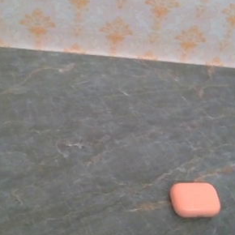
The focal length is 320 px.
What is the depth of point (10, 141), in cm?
42.8
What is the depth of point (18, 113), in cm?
46.4
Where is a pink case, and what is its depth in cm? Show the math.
Location: (194, 199)
Edge pixels: (170, 200), (219, 198)
Size in the image = sqrt((219 - 170)^2 + (200 - 198)^2) = 49 px
Actual size: about 6.2 cm
Depth = focal length * actual size / size in the image = 320 * 6.2 / 49 = 40.5 cm
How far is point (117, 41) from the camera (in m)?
0.601
